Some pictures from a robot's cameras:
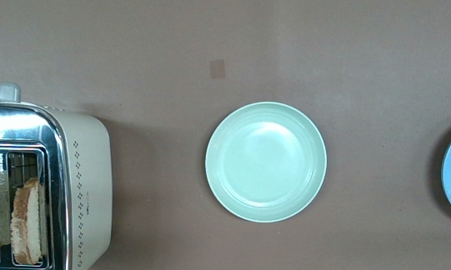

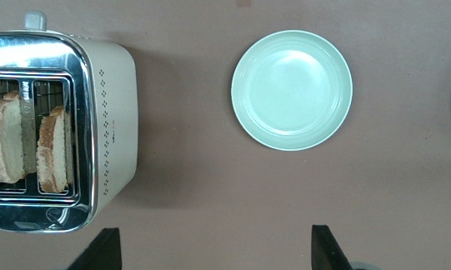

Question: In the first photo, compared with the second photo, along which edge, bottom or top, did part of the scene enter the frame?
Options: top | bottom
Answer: top

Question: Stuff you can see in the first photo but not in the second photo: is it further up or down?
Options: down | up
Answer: up

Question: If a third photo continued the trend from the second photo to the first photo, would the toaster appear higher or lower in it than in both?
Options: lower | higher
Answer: lower

